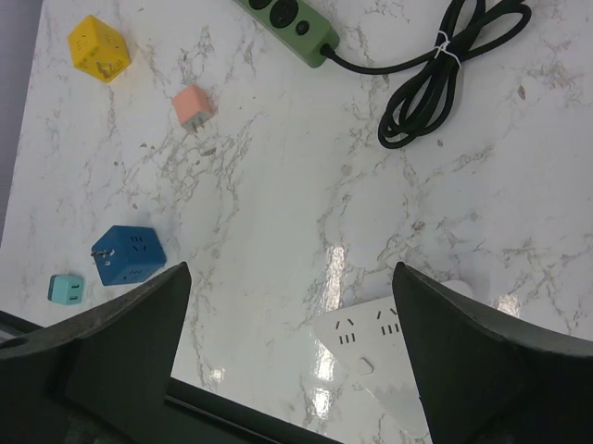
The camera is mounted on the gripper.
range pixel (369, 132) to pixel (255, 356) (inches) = 11.1
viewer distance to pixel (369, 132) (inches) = 15.2
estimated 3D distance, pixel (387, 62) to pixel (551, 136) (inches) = 6.8
